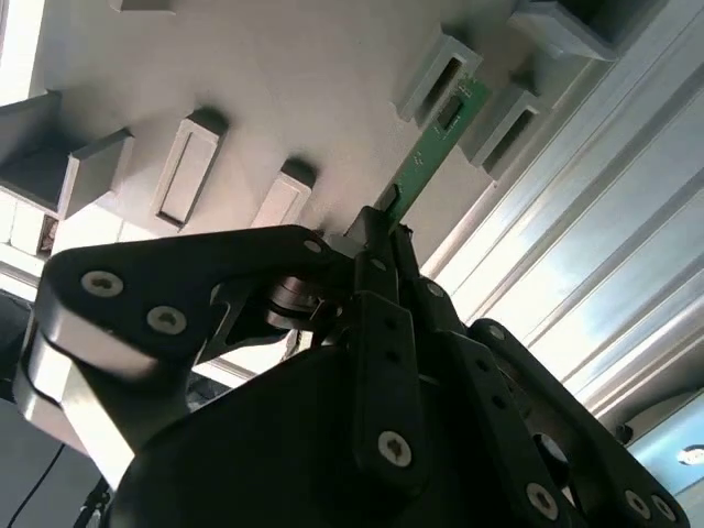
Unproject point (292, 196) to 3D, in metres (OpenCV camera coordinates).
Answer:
(-0.028, -0.030, 0.206)

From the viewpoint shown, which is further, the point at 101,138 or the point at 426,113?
the point at 101,138

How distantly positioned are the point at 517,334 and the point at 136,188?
230 mm

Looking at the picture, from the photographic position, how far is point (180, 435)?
0.06 meters

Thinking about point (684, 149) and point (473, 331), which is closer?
point (473, 331)

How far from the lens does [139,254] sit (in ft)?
0.28

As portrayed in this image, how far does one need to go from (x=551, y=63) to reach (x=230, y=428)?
0.19m

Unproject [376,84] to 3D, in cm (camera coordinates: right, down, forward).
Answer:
(1.1, -7.7, 18.9)

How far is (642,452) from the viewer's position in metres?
0.26

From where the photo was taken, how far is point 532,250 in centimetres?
23.4

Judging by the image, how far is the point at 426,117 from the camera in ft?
0.58

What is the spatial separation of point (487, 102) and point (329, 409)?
16.3 cm

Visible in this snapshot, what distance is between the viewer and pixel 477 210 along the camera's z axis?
22.5cm

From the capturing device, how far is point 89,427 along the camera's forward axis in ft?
0.23

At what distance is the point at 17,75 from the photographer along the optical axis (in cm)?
20.2

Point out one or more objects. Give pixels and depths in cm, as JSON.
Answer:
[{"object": "holder blocks", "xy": [435, 75], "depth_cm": 16.5}]

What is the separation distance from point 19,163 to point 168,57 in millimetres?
82

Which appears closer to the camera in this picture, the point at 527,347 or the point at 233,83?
the point at 233,83
